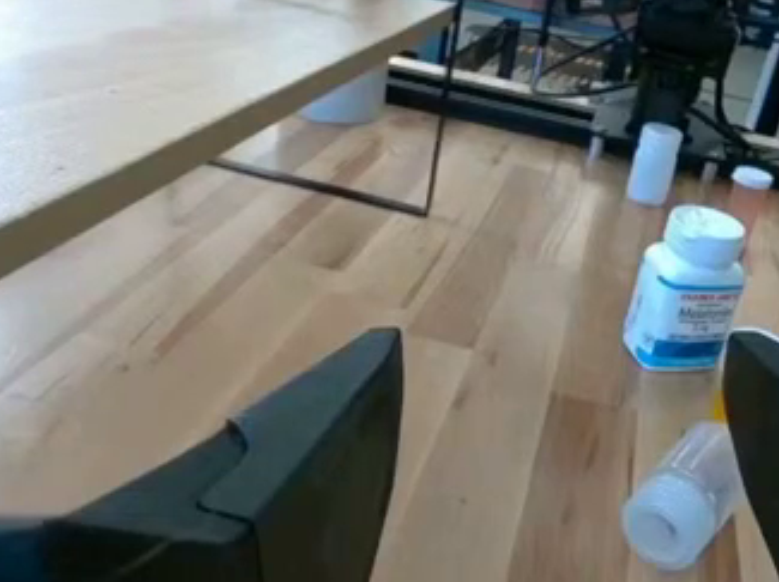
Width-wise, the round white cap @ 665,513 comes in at 0.031 m.
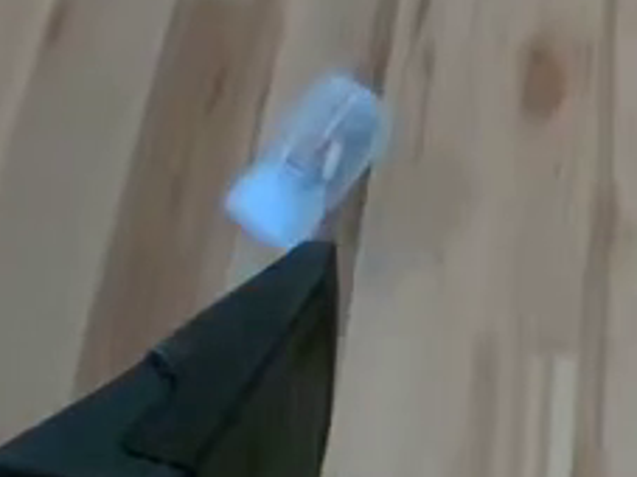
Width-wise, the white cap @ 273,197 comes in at 0.032 m.
